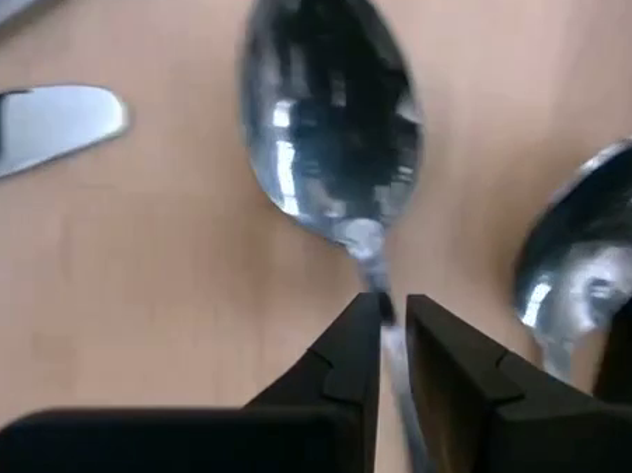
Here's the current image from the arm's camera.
Locate a spoon and estimate the distance from the camera (m). -> 328,123, 0.10 meters
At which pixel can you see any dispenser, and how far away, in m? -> I can't find the dispenser in this picture.
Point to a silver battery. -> This photo doesn't show any silver battery.
